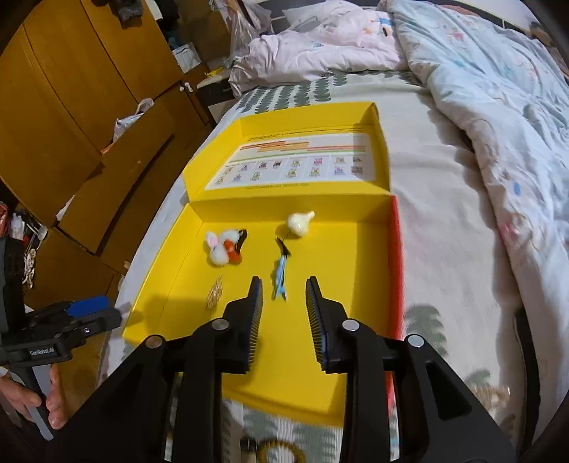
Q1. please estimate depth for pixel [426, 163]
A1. Around 30 centimetres.

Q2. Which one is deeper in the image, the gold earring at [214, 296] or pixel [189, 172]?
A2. Pixel [189, 172].

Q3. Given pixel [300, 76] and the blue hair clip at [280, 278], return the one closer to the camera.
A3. The blue hair clip at [280, 278].

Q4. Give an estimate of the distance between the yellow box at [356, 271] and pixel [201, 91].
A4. Around 160 centimetres.

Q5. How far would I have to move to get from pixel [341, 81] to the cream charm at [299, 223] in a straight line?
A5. Around 58 centimetres.

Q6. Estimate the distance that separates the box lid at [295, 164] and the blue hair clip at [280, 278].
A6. Around 18 centimetres.

